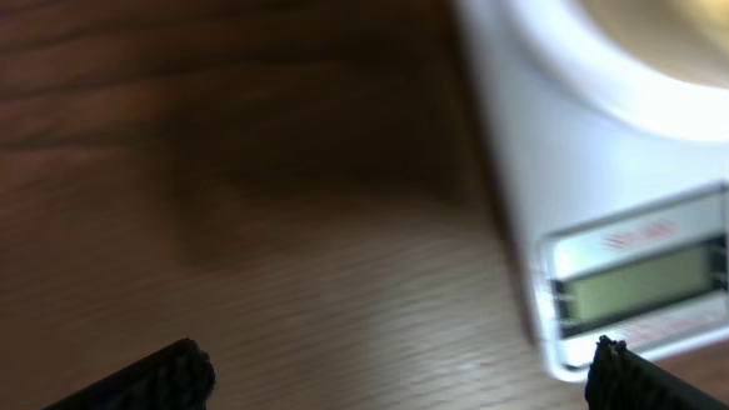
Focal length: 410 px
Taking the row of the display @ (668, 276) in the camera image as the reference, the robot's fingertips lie below it.
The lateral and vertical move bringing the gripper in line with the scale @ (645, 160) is 8.0 cm right and 3.3 cm up.
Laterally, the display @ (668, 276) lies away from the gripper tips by 9.6 cm right.
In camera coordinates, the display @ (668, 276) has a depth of 14.4 cm.
